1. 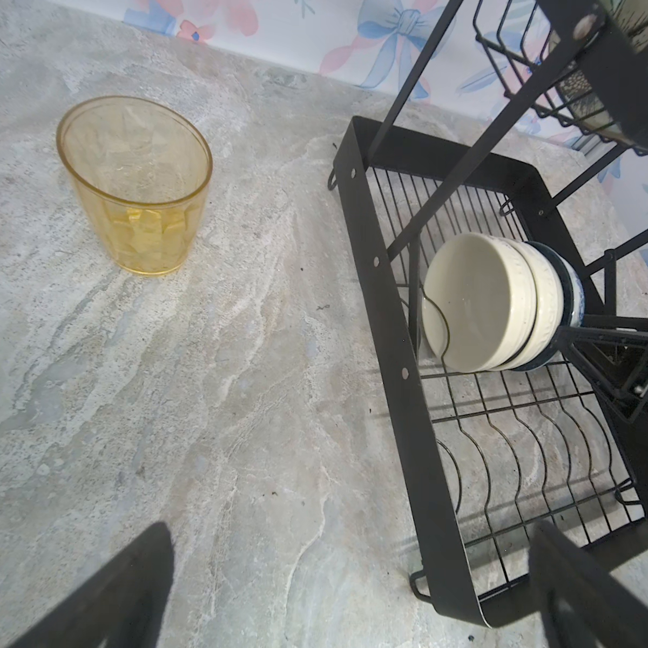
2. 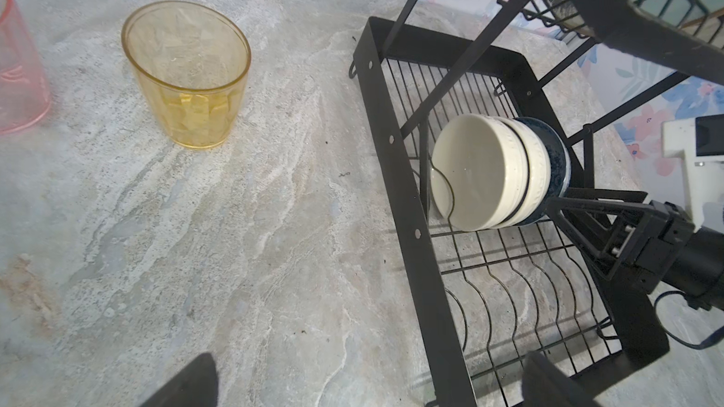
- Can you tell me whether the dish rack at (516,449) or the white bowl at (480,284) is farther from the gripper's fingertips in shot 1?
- The dish rack
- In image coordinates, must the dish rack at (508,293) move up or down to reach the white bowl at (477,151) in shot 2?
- Up
